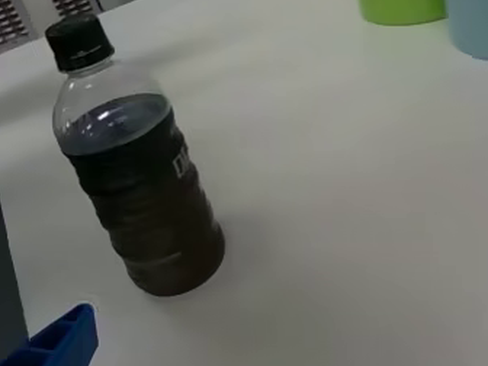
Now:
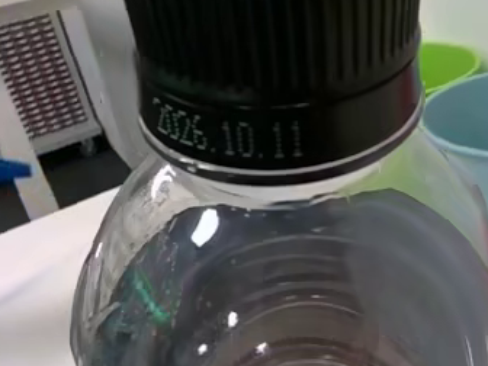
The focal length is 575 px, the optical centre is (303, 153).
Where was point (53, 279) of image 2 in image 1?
hidden
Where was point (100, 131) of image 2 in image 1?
hidden
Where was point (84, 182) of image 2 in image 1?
hidden
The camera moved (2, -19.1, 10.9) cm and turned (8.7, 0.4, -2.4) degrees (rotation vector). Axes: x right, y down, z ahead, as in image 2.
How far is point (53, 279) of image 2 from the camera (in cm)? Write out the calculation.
Same point in image 1: hidden, so can't triangulate
Depth ≈ 73.6 cm
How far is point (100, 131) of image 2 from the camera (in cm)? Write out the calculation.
Same point in image 1: hidden, so can't triangulate
Depth ≈ 331.1 cm
